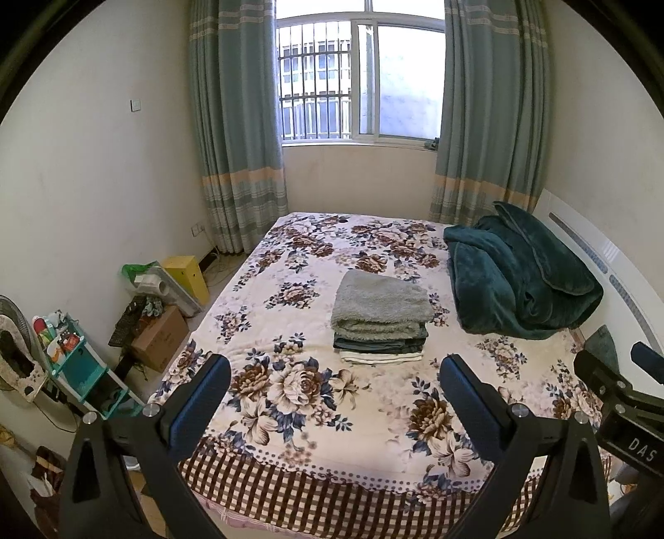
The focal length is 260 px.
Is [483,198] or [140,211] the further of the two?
[483,198]

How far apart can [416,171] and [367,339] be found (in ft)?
4.754

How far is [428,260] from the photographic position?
1.300 meters

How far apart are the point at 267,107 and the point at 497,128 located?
1.672 m

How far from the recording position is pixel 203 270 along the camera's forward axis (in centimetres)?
211.8

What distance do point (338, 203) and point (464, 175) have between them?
100.5cm

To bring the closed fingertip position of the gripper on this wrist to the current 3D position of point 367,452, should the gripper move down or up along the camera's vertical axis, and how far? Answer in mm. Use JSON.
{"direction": "down", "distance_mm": 438}

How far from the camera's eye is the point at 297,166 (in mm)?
1846

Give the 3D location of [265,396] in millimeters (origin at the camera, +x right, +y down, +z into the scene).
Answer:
(-214, 367, 720)

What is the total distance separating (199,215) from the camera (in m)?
1.996

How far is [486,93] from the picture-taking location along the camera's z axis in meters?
1.130

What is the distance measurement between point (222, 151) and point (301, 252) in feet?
3.873

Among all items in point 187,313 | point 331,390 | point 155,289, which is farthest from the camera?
point 187,313

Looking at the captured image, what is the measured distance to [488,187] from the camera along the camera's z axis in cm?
155.4

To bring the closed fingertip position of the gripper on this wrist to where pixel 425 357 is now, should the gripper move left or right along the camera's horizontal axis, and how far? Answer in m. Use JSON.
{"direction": "right", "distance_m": 0.329}

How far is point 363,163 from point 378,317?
1.416 m

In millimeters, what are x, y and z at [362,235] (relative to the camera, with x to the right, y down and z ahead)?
(171, -270, 1518)

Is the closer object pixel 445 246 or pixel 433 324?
pixel 433 324

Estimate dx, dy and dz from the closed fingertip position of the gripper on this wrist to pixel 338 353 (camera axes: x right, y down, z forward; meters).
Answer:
(0.016, 0.220, 0.720)

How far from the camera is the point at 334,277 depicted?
1.205 metres

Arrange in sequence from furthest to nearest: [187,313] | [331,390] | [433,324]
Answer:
[187,313] > [433,324] > [331,390]

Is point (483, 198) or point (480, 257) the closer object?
point (480, 257)

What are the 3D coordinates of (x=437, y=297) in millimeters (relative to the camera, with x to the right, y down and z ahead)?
(468, 78, 1080)

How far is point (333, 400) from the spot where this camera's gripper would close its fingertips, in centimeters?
67.0

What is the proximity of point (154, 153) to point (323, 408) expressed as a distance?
190.8 centimetres

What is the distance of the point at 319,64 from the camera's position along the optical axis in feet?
4.841

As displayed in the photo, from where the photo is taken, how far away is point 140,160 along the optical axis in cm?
120.3
